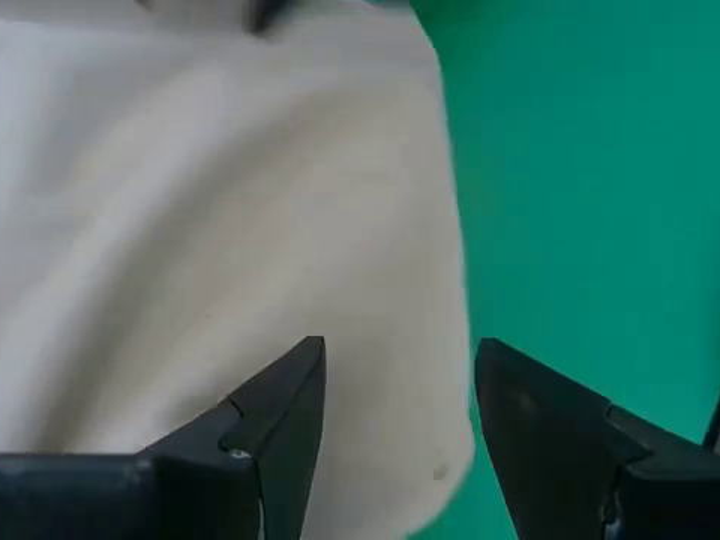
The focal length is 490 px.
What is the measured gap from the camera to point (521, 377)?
8.3cm

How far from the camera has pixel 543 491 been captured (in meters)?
0.07

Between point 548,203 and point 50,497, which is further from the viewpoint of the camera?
point 548,203

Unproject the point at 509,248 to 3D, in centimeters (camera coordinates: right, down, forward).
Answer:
(8.0, -1.2, 26.5)

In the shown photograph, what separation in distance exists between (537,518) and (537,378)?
22mm

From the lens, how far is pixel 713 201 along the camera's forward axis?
0.30m

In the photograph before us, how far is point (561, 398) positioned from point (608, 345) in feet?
0.66

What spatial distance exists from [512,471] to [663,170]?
29.0cm

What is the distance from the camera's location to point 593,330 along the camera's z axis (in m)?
0.25

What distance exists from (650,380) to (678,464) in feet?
0.73

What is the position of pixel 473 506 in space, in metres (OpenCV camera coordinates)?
(0.049, 0.102, 0.210)

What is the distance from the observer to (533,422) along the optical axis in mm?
76

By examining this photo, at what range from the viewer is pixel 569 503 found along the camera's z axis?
6.7 centimetres

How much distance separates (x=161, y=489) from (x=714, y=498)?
4.7 cm

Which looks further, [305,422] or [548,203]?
[548,203]

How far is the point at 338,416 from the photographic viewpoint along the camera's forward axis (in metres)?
0.17

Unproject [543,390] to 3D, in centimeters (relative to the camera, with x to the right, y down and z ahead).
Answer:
(2.9, 1.9, 7.7)

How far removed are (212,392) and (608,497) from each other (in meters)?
0.13

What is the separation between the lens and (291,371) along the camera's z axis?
0.08 meters

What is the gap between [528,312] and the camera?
9.92 inches

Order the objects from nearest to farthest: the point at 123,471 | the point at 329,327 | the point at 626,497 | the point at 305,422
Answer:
the point at 123,471 < the point at 626,497 < the point at 305,422 < the point at 329,327

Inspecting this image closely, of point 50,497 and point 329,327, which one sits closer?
point 50,497

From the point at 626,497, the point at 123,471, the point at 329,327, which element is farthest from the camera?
the point at 329,327
